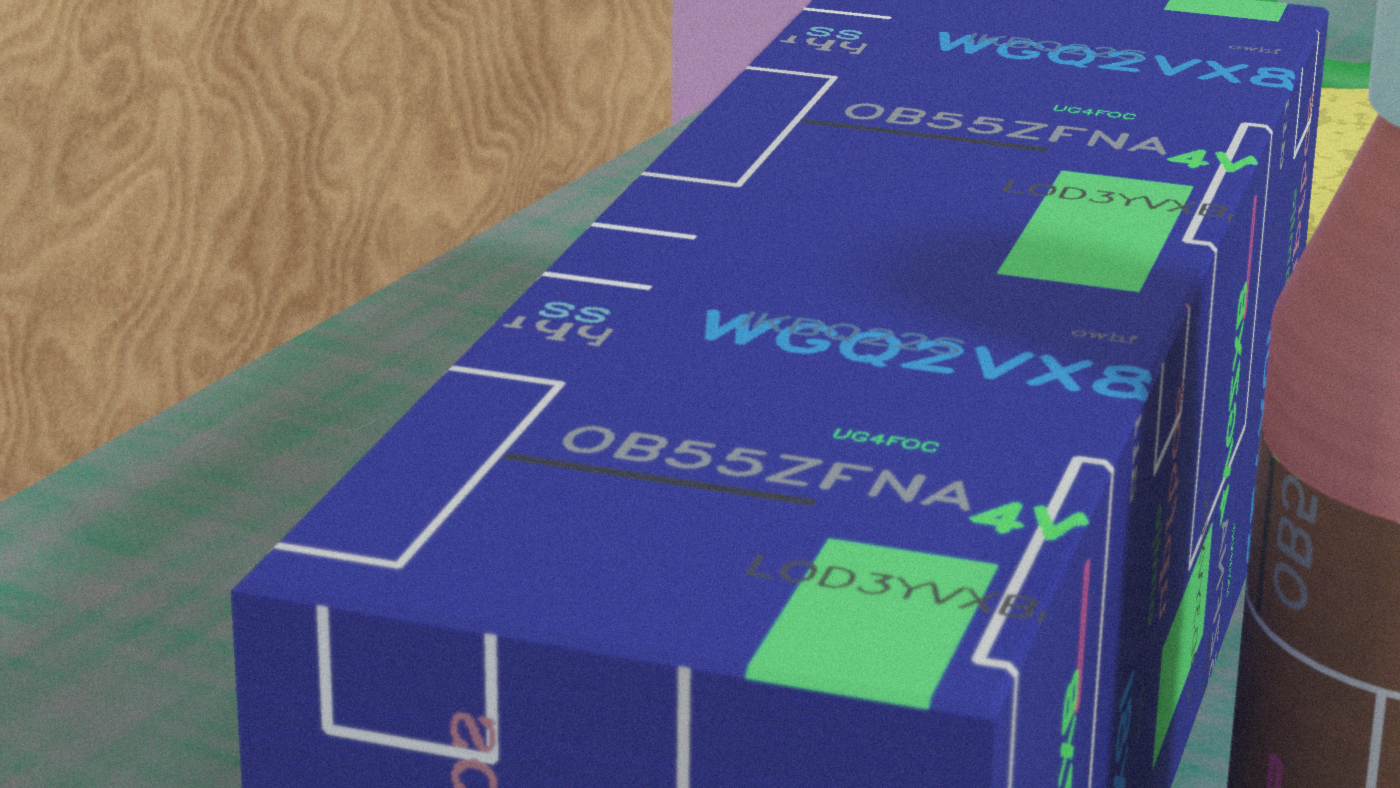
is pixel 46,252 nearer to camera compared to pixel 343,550 no
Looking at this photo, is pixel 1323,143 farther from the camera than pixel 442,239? no
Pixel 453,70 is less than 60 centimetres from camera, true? no
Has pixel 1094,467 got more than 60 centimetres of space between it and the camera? no
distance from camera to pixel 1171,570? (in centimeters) 37.0 centimetres
